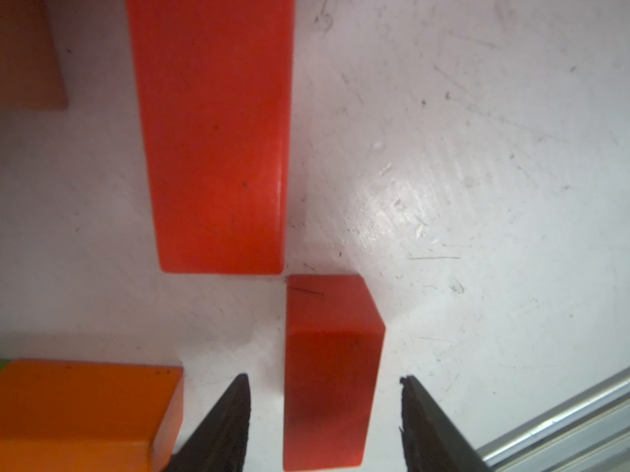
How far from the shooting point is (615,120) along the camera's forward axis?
0.095 metres

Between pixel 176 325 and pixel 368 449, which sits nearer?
pixel 176 325

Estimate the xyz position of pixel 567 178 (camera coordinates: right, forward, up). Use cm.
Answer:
(9.5, 10.1, 2.0)

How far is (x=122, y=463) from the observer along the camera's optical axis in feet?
0.292

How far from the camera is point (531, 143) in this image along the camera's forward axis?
3.74 inches

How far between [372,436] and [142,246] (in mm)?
138

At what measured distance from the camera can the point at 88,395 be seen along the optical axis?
0.320 feet

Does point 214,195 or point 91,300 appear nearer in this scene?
point 214,195

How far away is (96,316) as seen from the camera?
10.3cm

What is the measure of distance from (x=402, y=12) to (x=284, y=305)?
9.7cm

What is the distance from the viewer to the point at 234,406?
3.22 inches

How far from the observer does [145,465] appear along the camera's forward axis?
0.296ft

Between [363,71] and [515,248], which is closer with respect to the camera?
[363,71]

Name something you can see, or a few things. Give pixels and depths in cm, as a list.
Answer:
- orange brick (54,415): 9.0 cm
- long red brick (216,134): 5.8 cm
- small red block (330,335): 8.0 cm

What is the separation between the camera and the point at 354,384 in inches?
3.46

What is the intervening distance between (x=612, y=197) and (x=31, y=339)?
0.227 meters

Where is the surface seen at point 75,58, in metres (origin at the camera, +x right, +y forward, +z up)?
(-0.064, 0.075, 0.044)

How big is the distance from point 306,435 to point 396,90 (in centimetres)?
10.9
